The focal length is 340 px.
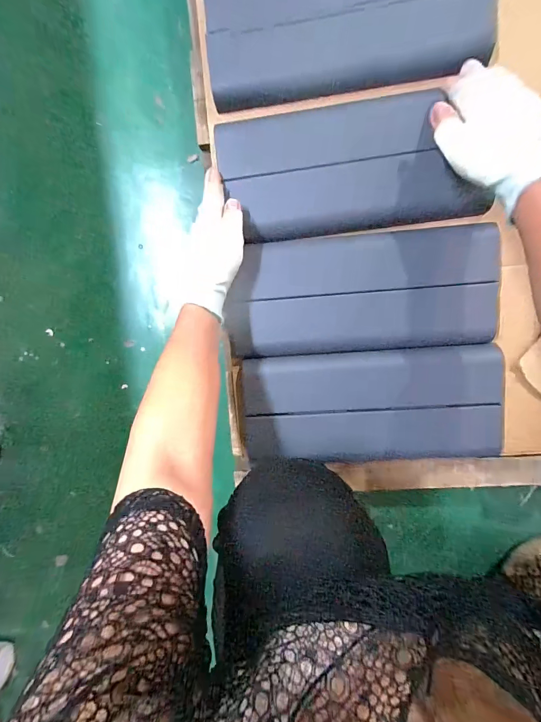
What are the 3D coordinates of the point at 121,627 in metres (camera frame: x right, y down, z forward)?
(-0.078, 0.139, 0.177)

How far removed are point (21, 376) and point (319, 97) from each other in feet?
2.341

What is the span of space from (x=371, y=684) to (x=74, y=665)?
0.500 ft

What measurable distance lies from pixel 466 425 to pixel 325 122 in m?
0.426

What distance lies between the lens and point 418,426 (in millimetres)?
457

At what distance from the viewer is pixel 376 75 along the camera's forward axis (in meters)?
0.405

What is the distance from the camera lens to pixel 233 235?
0.393 metres

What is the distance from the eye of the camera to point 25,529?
0.691 m

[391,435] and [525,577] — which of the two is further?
[525,577]

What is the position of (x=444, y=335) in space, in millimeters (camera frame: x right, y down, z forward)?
(216, -31, 419)

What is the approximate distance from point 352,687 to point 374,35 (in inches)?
22.97

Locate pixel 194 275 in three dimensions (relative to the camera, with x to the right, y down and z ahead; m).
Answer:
(-0.085, -0.095, 0.377)

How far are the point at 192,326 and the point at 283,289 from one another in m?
0.133

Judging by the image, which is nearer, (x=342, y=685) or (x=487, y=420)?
(x=342, y=685)

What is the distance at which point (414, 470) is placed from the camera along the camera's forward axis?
1.549ft

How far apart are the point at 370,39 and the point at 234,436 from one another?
0.516 metres

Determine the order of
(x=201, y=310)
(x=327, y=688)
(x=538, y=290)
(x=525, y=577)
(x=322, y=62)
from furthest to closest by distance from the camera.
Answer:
1. (x=525, y=577)
2. (x=322, y=62)
3. (x=201, y=310)
4. (x=538, y=290)
5. (x=327, y=688)

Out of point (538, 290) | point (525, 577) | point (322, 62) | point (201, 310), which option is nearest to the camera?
point (538, 290)

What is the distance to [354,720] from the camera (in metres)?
0.166

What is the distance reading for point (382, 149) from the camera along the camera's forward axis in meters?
0.416

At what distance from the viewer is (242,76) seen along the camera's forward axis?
40.6 cm

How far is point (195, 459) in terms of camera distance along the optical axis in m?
0.314

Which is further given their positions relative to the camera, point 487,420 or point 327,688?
point 487,420
